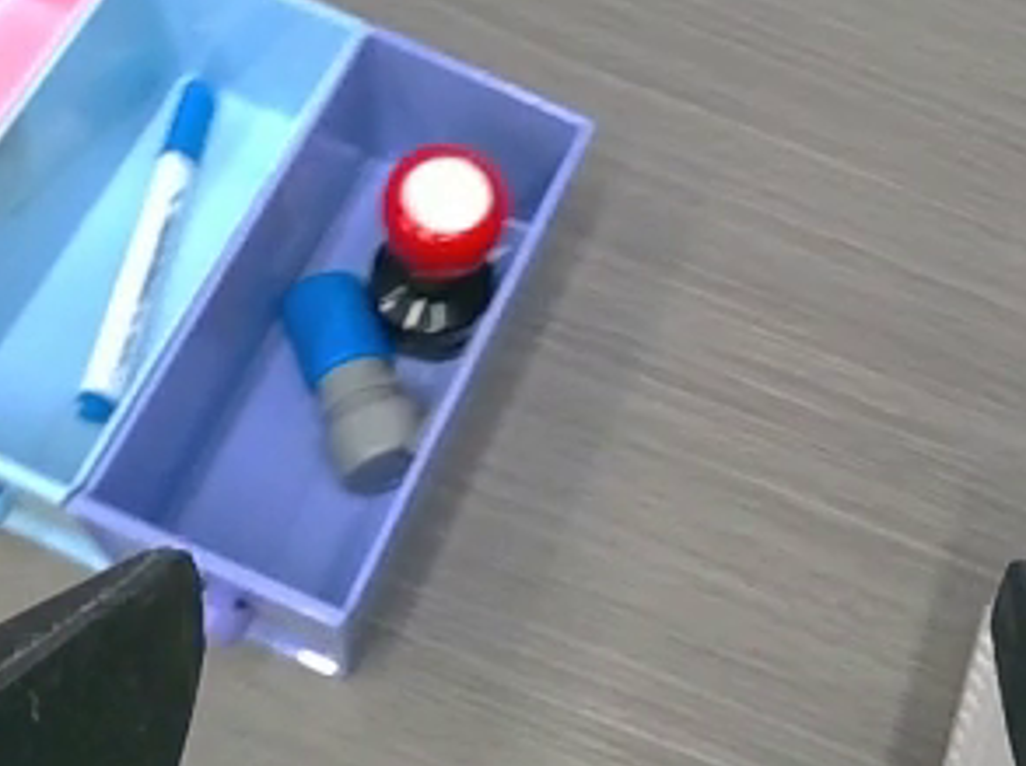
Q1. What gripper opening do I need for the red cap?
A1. My estimate is 1.3 inches.

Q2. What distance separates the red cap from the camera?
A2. It's 15.0 inches away.

